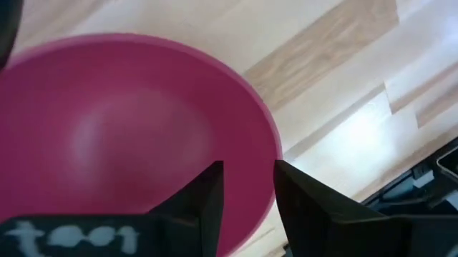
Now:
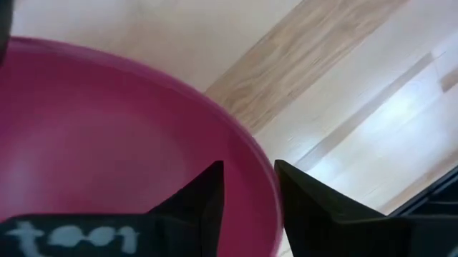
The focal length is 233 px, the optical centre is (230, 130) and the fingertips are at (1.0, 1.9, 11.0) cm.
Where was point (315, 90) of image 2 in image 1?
[300, 100]
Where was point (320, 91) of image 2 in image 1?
[303, 101]
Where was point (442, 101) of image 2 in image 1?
[391, 121]
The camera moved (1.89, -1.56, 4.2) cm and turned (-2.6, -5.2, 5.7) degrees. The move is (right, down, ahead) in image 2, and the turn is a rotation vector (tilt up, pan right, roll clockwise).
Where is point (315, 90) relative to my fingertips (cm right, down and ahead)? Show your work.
Match in image 1: (300, 100)
Lens distortion: small
Without the rotation = (300, 100) rotated by (2.6, 5.2, -5.7) degrees = (320, 80)
Parallax in y = 80 - 90 = -10 px
Pixels from centre = 80 - 130 = -50 px
Depth = (focal length · move down - pixels from centre · move ahead) / parallax = (233 · (-1.56) - (-50) · 4.2) / (-10) = (-363.48 - (-210)) / (-10) = -153.48 / (-10) = 15.3 cm
Right of the camera = (x - centre x) · depth / focal length = (315 - 230) · 15.3 / 233 = 5.6 cm
Down from the camera = (y - centre y) · depth / focal length = (90 - 130) · 15.3 / 233 = -2.6 cm
Offset = (right, down, depth) - fingertips = (5.6, -2.6, 15.3) - (1.0, 1.9, 11.0) = (4.6, -4.5, 4.3) cm
Between the fingers? no
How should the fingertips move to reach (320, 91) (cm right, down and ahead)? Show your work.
Match in image 1: (303, 101)
Lens distortion: small
Without the rotation = (303, 101) rotated by (2.6, 5.2, -5.7) degrees = (324, 81)
Parallax in y = 81 - 91 = -10 px
Pixels from centre = 81 - 130 = -49 px
Depth = (focal length · move down - pixels from centre · move ahead) / parallax = (233 · (-1.56) - (-49) · 4.2) / (-10) = (-363.48 - (-205.8)) / (-10) = -157.68 / (-10) = 15.8 cm
Right of the camera = (x - centre x) · depth / focal length = (320 - 230) · 15.8 / 233 = 6.1 cm
Down from the camera = (y - centre y) · depth / focal length = (91 - 130) · 15.8 / 233 = -2.6 cm
Offset = (right, down, depth) - fingertips = (6.1, -2.6, 15.8) - (1.0, 1.9, 11.0) = (5.1, -4.5, 4.8) cm
Between the fingers? no
